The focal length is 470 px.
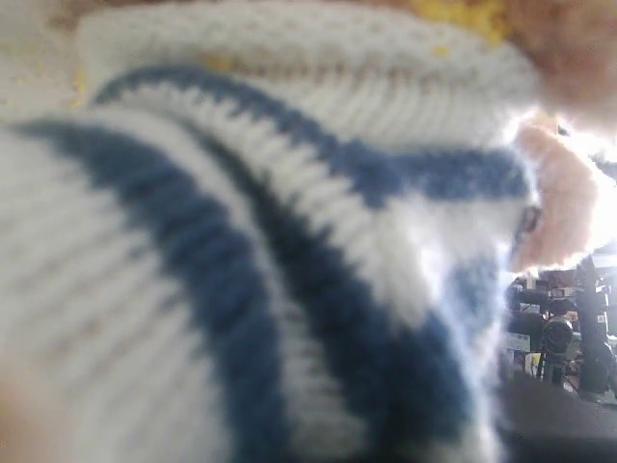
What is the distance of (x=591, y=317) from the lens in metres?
1.224

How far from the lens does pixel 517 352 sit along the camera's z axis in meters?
1.257

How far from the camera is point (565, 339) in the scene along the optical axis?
126.3cm

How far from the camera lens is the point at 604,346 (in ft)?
4.007

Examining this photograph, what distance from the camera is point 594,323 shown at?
1222 millimetres
